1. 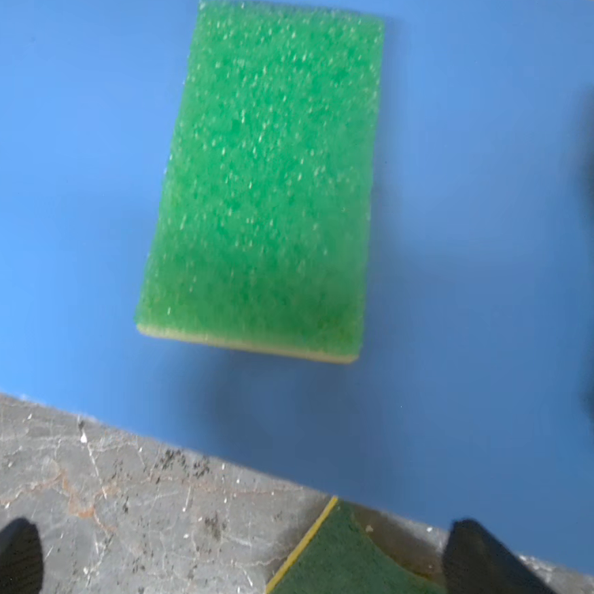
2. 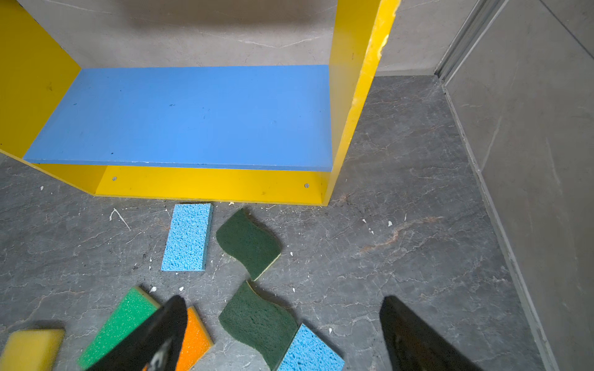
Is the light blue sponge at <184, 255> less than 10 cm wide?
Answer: Yes
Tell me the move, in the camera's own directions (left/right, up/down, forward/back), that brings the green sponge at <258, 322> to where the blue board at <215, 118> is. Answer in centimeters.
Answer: left 7.3, then up 30.4, then forward 1.7
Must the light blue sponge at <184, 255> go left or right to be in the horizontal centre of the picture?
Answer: right
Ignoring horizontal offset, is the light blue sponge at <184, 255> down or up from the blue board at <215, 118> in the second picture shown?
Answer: down
